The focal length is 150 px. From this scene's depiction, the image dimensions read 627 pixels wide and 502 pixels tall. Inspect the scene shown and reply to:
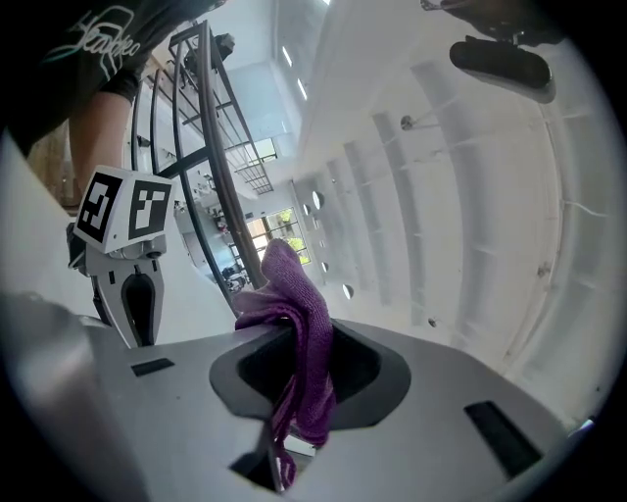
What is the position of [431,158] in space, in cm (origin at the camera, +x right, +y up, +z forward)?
(217.8, 167.1, 204.5)

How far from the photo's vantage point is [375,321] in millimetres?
5021

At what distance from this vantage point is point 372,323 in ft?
16.49

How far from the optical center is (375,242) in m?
4.96

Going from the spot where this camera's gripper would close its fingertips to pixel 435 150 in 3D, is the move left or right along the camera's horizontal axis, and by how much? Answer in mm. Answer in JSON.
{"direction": "right", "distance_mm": 2175}

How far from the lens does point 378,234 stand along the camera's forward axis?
4.82 m

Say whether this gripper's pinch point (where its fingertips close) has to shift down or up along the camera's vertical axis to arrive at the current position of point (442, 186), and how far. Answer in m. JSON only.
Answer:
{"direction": "up", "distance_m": 1.211}

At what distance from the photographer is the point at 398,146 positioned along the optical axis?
270.1 centimetres

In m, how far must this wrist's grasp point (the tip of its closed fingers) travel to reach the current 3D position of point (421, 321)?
5.42

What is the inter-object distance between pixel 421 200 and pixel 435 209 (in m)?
0.40

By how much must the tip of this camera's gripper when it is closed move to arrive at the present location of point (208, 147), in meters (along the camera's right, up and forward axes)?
(-0.489, 0.527, 0.417)

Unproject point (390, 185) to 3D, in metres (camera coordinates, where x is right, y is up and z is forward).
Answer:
(2.045, 1.679, 3.514)

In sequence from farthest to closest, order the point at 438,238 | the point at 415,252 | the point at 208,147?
the point at 415,252 → the point at 438,238 → the point at 208,147

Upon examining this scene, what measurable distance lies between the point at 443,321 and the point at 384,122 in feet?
16.81

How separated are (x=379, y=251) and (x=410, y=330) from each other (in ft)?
9.62

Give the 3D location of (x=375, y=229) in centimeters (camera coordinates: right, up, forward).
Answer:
(211.3, 63.8, 479.9)

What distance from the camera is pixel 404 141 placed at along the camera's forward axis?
8.137 ft

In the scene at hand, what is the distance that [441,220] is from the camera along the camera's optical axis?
241.1cm

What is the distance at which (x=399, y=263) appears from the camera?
425.3 centimetres

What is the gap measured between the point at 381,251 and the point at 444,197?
2967 mm

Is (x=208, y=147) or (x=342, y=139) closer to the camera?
(x=208, y=147)

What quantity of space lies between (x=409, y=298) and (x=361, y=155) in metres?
4.75

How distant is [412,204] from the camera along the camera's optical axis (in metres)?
3.06

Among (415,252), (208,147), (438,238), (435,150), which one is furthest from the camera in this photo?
(415,252)

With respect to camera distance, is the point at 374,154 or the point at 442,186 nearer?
the point at 442,186

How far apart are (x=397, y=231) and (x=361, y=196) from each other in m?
1.69
